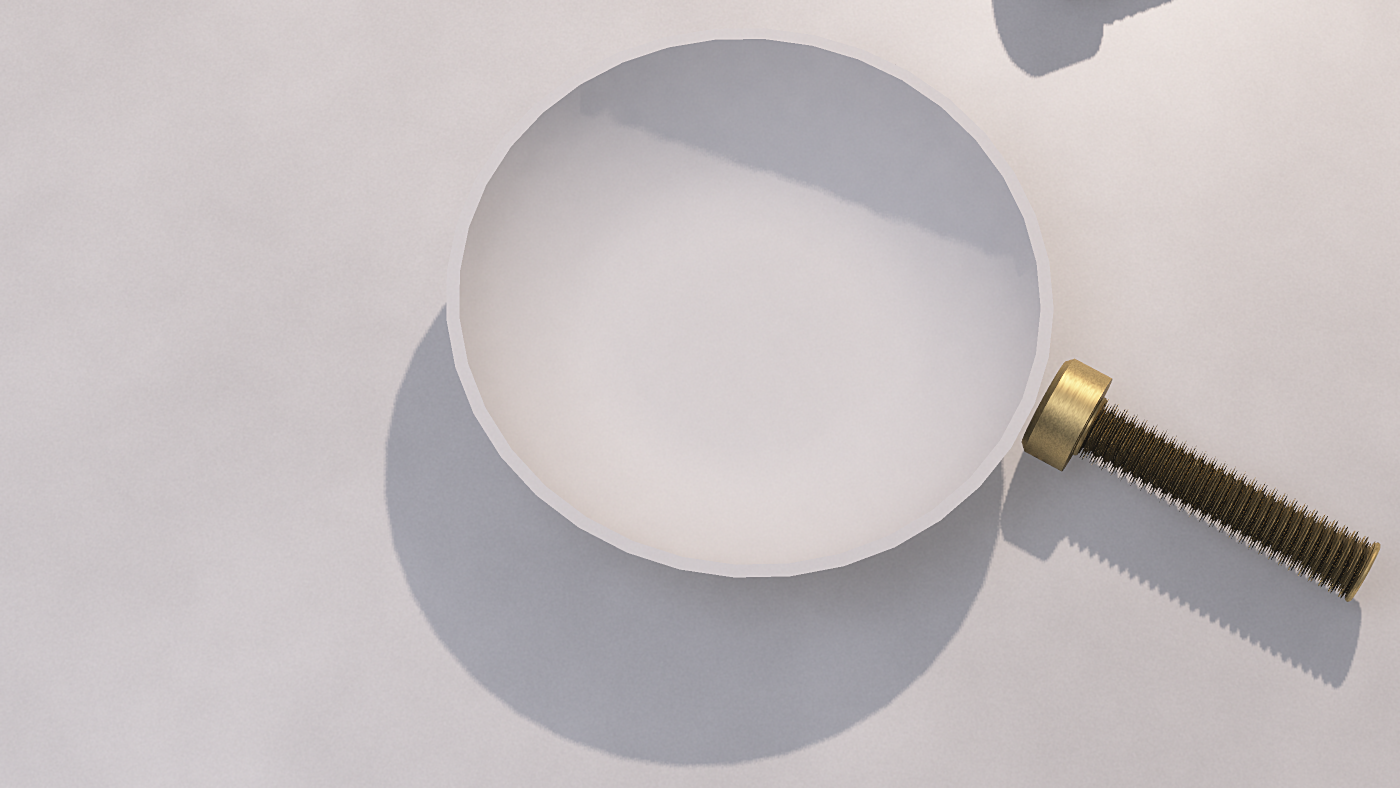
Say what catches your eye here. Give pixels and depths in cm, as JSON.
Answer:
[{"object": "bowl", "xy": [749, 302], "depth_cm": 62.3}]

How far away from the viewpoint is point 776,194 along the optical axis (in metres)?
0.634

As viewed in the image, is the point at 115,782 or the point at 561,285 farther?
the point at 561,285

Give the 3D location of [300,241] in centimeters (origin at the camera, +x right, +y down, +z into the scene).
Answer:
(-9.8, -3.7, 63.1)

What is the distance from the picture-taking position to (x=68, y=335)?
620mm

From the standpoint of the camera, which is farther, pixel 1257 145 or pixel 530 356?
pixel 1257 145

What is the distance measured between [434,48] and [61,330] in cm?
11.7

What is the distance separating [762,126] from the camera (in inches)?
24.90

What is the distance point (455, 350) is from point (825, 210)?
0.104m

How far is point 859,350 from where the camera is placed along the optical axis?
0.619 metres

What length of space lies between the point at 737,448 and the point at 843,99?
90mm

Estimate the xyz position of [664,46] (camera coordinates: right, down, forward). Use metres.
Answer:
(-0.009, -0.083, 0.620)

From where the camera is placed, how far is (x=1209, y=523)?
1.996 feet

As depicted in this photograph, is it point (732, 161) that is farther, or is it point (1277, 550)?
point (732, 161)

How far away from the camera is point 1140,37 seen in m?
0.660

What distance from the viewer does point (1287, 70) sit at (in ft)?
2.157

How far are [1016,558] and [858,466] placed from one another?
0.140 ft

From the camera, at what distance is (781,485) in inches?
23.79
